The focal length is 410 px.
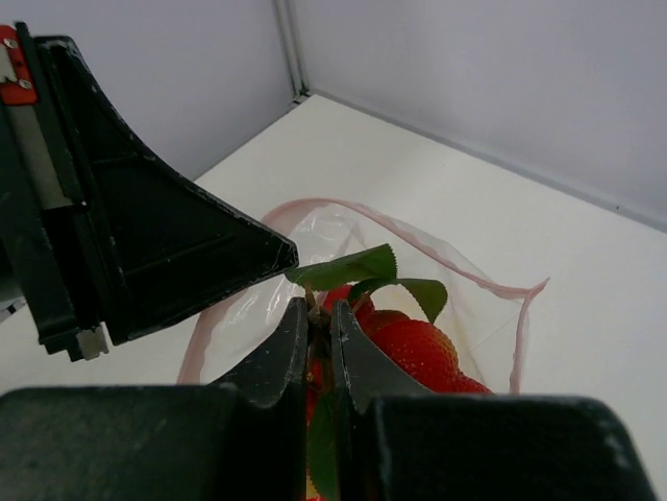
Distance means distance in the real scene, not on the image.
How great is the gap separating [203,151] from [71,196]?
69.5cm

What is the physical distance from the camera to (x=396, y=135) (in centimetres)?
70.7

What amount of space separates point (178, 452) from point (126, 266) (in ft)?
0.419

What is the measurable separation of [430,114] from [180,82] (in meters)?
0.421

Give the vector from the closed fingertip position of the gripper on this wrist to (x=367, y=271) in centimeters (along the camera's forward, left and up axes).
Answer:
(2.6, -1.8, 1.3)

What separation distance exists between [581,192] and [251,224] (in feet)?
1.873

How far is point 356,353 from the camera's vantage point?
3.75 inches

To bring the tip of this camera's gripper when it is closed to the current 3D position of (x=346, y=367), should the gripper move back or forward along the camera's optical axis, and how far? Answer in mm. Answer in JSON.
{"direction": "back", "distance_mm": 62}

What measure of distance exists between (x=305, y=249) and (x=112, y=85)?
1.241ft

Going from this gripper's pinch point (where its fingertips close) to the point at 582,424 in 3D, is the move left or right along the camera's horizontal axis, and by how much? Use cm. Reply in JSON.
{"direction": "right", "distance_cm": 2.4}

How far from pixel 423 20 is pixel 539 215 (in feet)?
1.065

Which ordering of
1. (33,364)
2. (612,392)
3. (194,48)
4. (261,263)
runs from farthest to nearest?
(194,48), (33,364), (612,392), (261,263)

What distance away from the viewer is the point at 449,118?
66.9 cm

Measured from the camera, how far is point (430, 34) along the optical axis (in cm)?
59.3

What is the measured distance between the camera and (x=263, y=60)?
2.531 feet

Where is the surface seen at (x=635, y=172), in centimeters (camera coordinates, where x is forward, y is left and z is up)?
(52.7, -39.4, 10.6)

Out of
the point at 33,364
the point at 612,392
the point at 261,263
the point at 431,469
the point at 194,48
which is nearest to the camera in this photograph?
the point at 431,469

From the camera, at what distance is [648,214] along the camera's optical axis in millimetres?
547

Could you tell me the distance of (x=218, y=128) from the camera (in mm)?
770

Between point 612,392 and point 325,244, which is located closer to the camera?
point 612,392

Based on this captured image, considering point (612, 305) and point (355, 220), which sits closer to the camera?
point (612, 305)

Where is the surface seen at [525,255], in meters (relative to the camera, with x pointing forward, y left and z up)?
(0.524, -0.248, -0.002)

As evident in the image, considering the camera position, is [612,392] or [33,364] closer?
[612,392]

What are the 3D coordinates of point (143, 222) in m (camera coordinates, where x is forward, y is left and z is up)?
(0.146, 0.068, 0.011)

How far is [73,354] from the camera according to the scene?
0.119 m

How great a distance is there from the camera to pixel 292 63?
2.667 feet

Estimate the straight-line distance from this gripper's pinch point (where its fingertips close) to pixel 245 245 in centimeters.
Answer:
5.1
